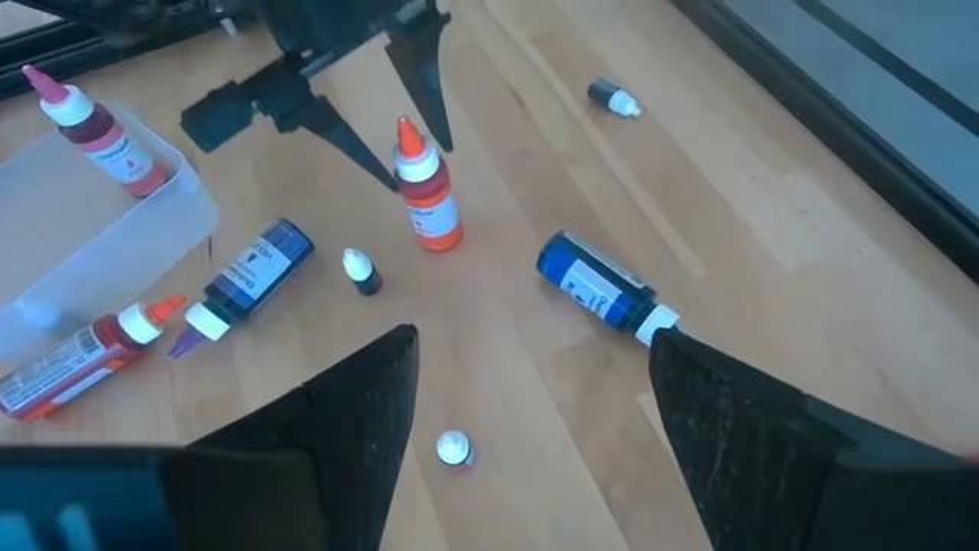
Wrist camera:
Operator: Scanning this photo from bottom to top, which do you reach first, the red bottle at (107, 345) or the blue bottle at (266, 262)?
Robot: The red bottle
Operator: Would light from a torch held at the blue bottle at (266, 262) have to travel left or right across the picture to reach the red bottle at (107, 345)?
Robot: Left
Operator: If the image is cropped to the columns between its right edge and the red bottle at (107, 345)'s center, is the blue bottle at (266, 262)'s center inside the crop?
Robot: Yes
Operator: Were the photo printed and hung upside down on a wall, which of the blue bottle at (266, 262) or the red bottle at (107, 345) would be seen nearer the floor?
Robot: The blue bottle
